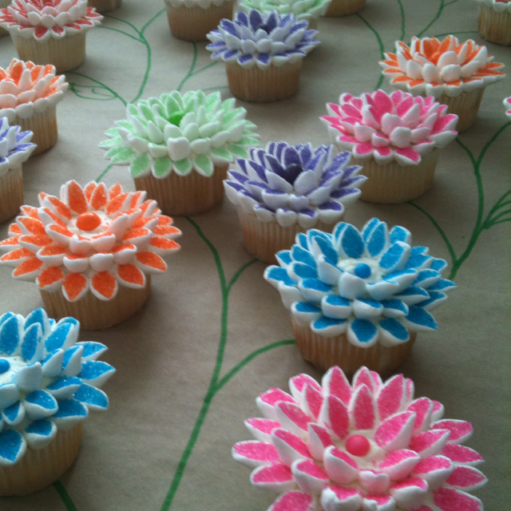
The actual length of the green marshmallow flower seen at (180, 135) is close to 9.4 cm.
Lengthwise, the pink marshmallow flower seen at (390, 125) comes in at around 8.3 cm.
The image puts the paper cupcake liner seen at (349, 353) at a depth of 48.3 cm.
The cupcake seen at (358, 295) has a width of 8.8 cm.
